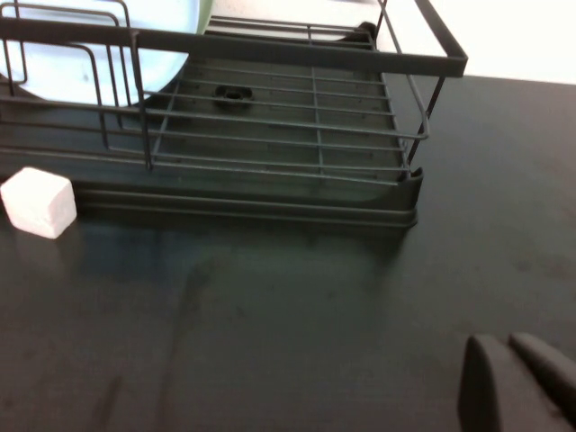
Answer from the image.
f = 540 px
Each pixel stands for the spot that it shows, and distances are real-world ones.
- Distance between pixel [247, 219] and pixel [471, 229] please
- 17.1cm
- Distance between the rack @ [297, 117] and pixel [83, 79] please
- 18.9cm
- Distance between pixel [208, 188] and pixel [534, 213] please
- 26.0cm
